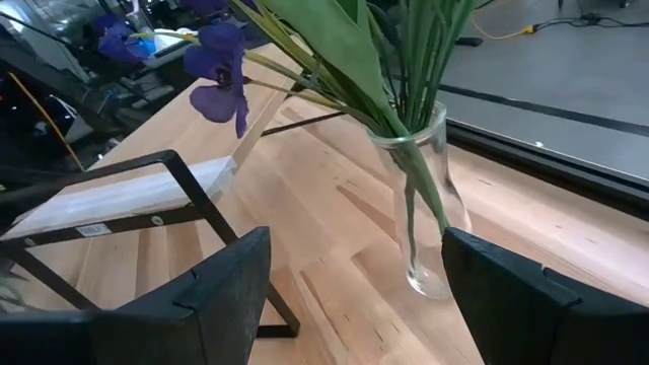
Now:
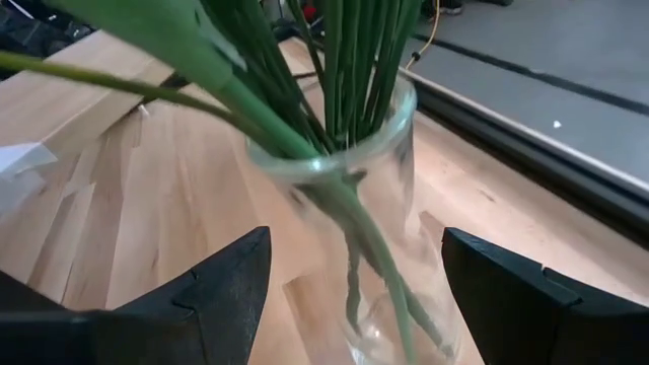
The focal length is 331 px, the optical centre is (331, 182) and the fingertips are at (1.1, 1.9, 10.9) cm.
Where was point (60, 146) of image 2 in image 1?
[238, 154]
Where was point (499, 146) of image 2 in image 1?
[492, 150]
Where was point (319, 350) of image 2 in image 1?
[388, 287]
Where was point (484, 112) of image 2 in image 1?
[475, 127]
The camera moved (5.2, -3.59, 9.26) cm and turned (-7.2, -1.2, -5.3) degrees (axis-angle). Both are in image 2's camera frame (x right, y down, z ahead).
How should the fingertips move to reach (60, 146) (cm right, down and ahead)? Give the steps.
In image 1: (238, 154)
Lens distortion: small
Without the rotation = (238, 154) rotated by (7.2, 1.2, 5.3) degrees = (249, 103)
Shift in x = 249 − 60 = 189 px
Pixels from centre = 249 − 331 = -82 px
Depth = (focal length × move right − pixels from centre × move ahead) / shift = (331 × 5.2 − (-82) × 9.26) / 189 = (1721.2 − (-759.32)) / 189 = 2480.52 / 189 = 13.1 cm
Right of the camera ≈ -10.9 cm
Down from the camera ≈ -1.4 cm
From the fingertips = (right, down, depth) − fingertips = (-10.9, -1.4, 13.1) − (1.1, 1.9, 10.9) = (-12.0, -3.3, 2.2) cm
Between the fingers? no
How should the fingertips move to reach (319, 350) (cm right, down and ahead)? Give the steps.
In image 1: (388, 287)
Lens distortion: small
Without the rotation = (388, 287) rotated by (7.2, 1.2, 5.3) degrees = (385, 248)
Shift in y = 248 − 350 = -102 px
Pixels from centre = 248 − 182 = 66 px
Depth = (focal length × move down − pixels from centre × move ahead) / shift = (331 × (-3.59) − 66 × 9.26) / (-102) = (-1188.29 − 611.16) / (-102) = -1799.45 / (-102) = 17.6 cm
Right of the camera = (x − centre x) × depth / focal length = (319 − 331) × 17.6 / 331 = -0.6 cm
Down from the camera = (y − centre y) × depth / focal length = (350 − 182) × 17.6 / 331 = 8.9 cm
From the fingertips = (right, down, depth) − fingertips = (-0.6, 8.9, 17.6) − (1.1, 1.9, 10.9) = (-1.7, 7.0, 6.7) cm
Between the fingers? no
